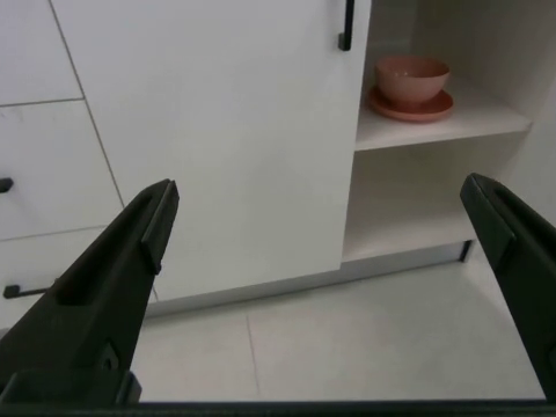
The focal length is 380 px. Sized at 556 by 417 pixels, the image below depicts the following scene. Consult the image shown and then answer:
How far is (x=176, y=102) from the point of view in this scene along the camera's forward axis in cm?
52.5

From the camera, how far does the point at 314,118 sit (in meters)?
0.57

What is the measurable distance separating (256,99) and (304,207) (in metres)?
0.22

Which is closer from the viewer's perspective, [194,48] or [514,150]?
[194,48]

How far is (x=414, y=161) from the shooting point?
40.67 inches

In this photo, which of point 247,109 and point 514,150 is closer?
point 247,109

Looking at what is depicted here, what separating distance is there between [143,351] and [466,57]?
37.00 inches

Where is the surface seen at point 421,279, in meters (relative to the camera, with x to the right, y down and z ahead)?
(0.348, 0.173, 0.905)

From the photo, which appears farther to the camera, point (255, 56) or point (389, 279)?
point (389, 279)

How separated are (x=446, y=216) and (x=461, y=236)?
6.2 centimetres

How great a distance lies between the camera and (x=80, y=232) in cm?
62.5

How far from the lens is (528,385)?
709 millimetres

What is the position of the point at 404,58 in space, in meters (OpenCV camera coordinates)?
(0.262, -0.310, 0.776)

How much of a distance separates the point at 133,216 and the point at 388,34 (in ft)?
3.53

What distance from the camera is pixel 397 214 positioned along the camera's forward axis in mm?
909

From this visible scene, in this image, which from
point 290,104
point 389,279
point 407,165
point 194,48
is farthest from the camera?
point 407,165

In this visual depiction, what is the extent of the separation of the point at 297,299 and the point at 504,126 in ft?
1.82

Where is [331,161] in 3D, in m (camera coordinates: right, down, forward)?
(0.089, -0.077, 0.625)

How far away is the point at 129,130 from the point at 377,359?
24.47 inches

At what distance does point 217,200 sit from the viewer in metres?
0.63

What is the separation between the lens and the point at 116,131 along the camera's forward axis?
53.6 centimetres

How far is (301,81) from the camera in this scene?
1.757ft

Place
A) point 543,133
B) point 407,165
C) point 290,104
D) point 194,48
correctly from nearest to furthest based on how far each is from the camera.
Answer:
point 194,48 → point 290,104 → point 543,133 → point 407,165
